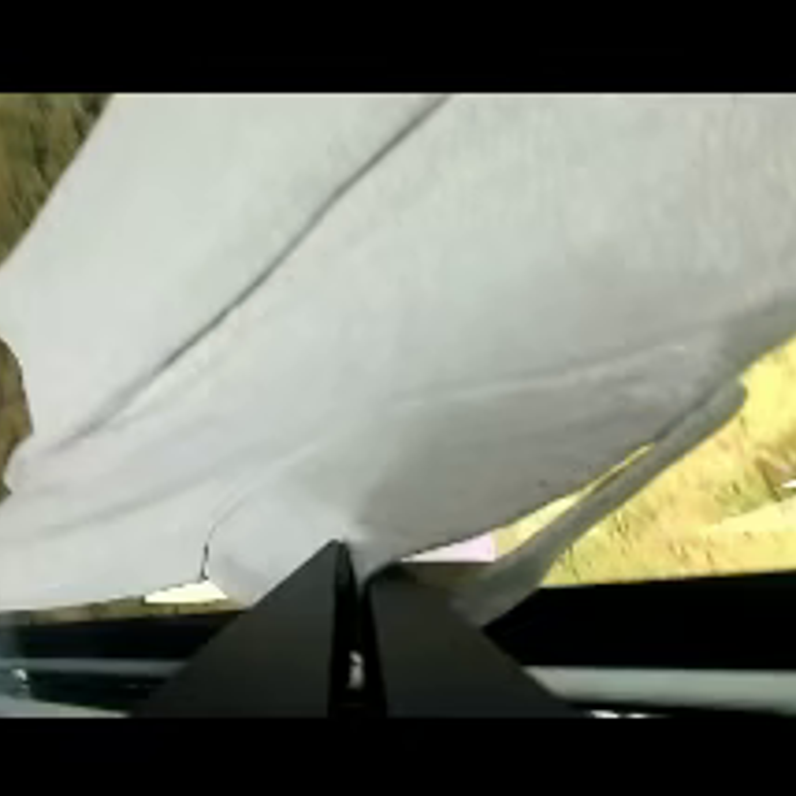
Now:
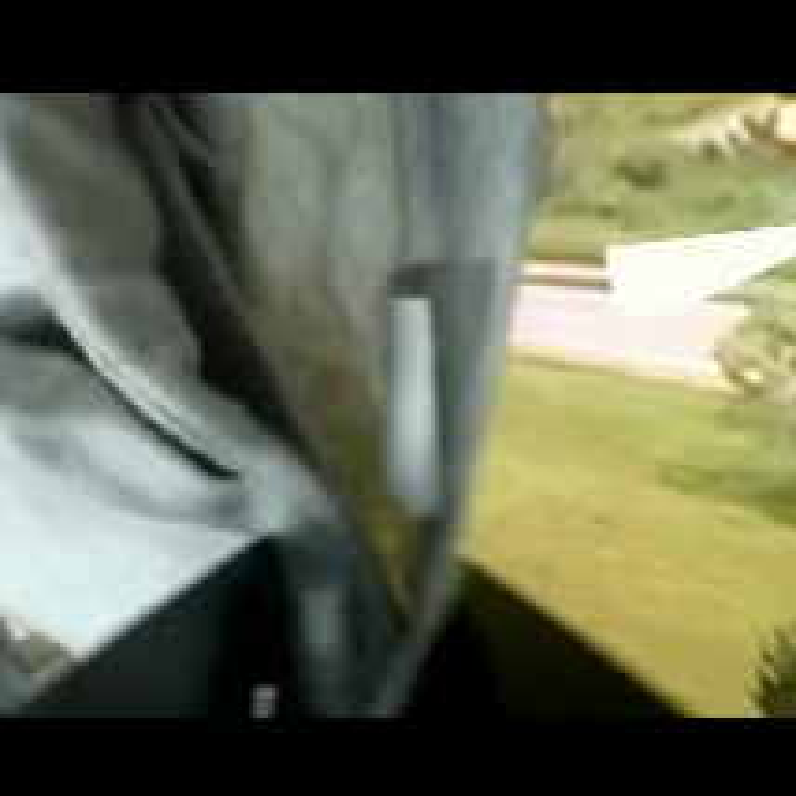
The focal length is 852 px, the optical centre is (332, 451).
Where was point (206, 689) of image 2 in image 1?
on the gripper
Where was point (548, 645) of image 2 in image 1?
on the gripper
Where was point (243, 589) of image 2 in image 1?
on the gripper
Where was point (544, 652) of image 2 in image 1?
on the gripper
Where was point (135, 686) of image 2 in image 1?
on the gripper
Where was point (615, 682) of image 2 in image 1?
on the gripper
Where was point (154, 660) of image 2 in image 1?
on the gripper
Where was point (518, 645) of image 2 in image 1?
on the gripper
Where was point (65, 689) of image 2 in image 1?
on the gripper
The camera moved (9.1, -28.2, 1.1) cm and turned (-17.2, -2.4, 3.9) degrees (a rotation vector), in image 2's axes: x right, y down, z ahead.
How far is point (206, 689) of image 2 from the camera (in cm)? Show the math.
Same point in image 1: it moves with the camera, so can't triangulate
Estimated depth: about 11.4 cm
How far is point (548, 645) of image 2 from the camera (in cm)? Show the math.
Same point in image 1: it moves with the camera, so can't triangulate
Estimated depth: about 11.9 cm
